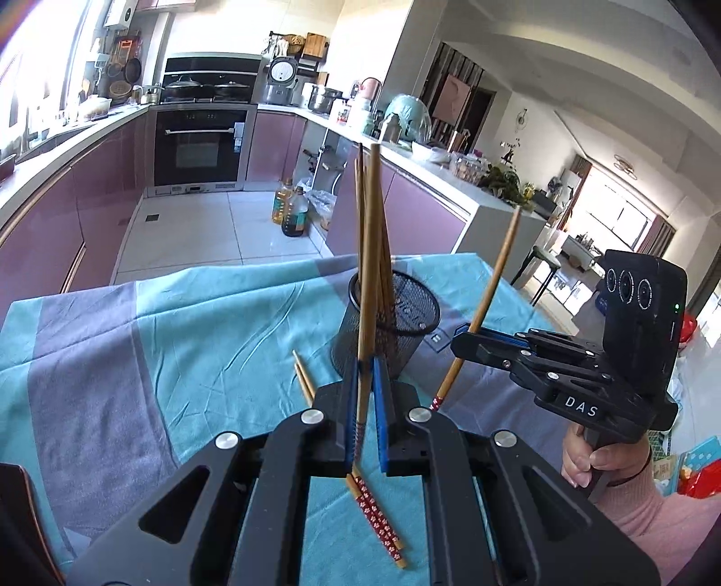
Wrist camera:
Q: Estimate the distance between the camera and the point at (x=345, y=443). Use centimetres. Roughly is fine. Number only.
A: 7
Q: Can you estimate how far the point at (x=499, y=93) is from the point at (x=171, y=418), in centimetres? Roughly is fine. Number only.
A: 511
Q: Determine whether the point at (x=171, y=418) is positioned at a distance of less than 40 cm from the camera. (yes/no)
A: yes
